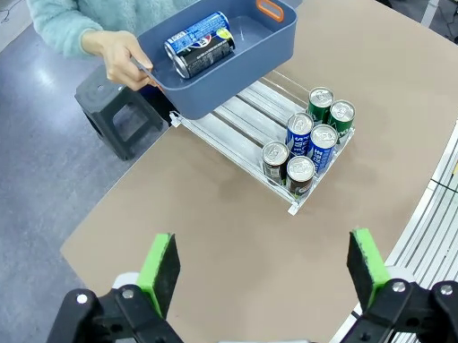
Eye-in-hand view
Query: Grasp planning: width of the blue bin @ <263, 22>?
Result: I'd put it at 12 in.
